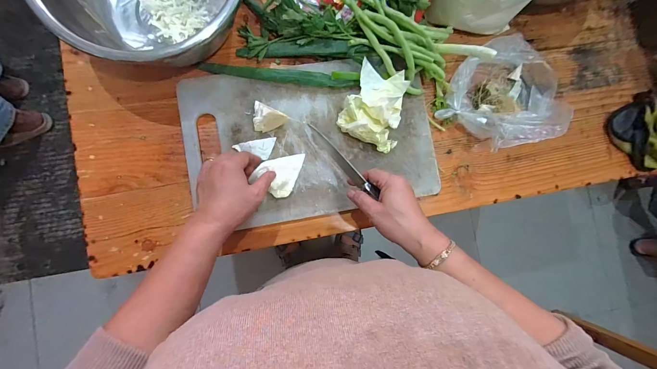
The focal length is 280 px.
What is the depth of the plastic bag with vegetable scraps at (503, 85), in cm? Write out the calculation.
Edge pixels: (457, 67), (567, 130)
True size ~ 20.2 cm
Size in pixels = sqrt((567 - 457)**2 + (130 - 67)**2) = 127 px
Depth = focal length * true size / size in pixels = 280 * 20.2 / 127 = 44.5 cm
